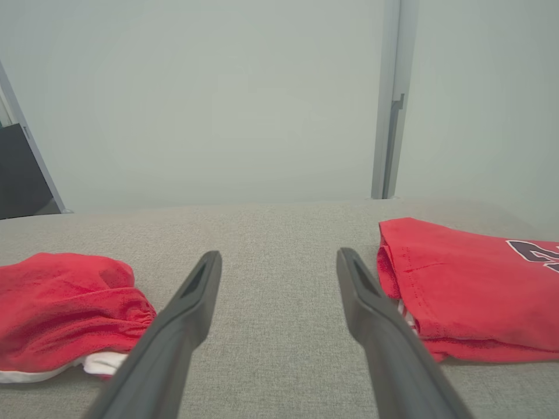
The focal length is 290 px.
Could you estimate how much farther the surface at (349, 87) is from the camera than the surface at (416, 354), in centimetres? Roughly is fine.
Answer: 65 centimetres
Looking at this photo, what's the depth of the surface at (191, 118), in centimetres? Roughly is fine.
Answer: 77 centimetres
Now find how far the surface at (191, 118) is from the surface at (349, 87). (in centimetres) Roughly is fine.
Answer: 41 centimetres
